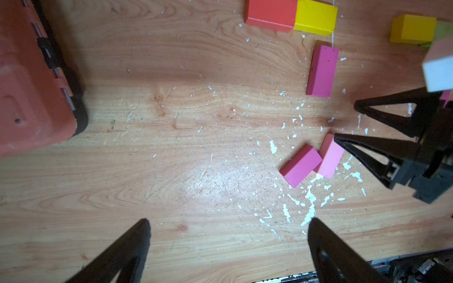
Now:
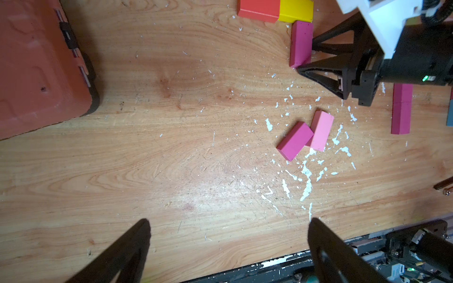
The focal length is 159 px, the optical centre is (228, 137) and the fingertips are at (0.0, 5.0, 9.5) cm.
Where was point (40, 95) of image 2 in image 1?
[15, 127]
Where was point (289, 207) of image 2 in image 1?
[288, 232]
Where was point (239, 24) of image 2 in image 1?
[246, 33]
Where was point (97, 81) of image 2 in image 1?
[85, 97]
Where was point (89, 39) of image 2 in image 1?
[75, 51]
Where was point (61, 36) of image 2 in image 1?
[39, 54]
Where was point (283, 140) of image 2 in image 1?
[288, 163]
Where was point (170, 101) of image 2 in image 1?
[165, 120]
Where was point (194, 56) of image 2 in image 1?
[193, 71]
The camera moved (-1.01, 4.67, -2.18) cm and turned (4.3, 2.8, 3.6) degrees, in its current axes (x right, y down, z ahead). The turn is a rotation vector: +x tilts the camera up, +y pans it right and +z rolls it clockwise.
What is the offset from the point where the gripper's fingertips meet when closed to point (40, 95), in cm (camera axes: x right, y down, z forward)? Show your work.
Match in image 1: (15, 127)
Lens distortion: small
Without the rotation = (15, 127) rotated by (-4.3, -2.8, -3.6) degrees = (-8, 153)
Parallax in y = 153 − 95 = 58 px
Pixels from centre = 153 − 137 = 16 px
Depth = (focal length × move down − pixels from centre × move ahead) / parallax = (159 × 4.67 − 16 × (-2.18)) / 58 = (742.53 − (-34.88)) / 58 = 777.41 / 58 = 13.4 cm
Right of the camera ≈ -16.0 cm
Down from the camera ≈ -3.3 cm
Offset = (right, down, depth) − fingertips = (-16.0, -3.3, 13.4) − (0.0, 5.0, 9.5) = (-16.0, -8.3, 3.9) cm
If I closed now, would that point be between the fingertips? no
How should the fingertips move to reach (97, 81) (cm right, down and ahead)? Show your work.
Match in image 1: (85, 97)
Lens distortion: small
Without the rotation = (85, 97) rotated by (-4.3, -2.8, -3.6) degrees = (71, 117)
Parallax in y = 117 − 81 = 36 px
Pixels from centre = 117 − 137 = -20 px
Depth = (focal length × move down − pixels from centre × move ahead) / parallax = (159 × 4.67 − (-20) × (-2.18)) / 36 = (742.53 − 43.6) / 36 = 698.93 / 36 = 19.4 cm
Right of the camera ≈ -16.1 cm
Down from the camera ≈ -6.4 cm
Offset = (right, down, depth) − fingertips = (-16.1, -6.4, 19.4) − (0.0, 5.0, 9.5) = (-16.1, -11.4, 9.9) cm
If I closed now, would that point be between the fingertips? no
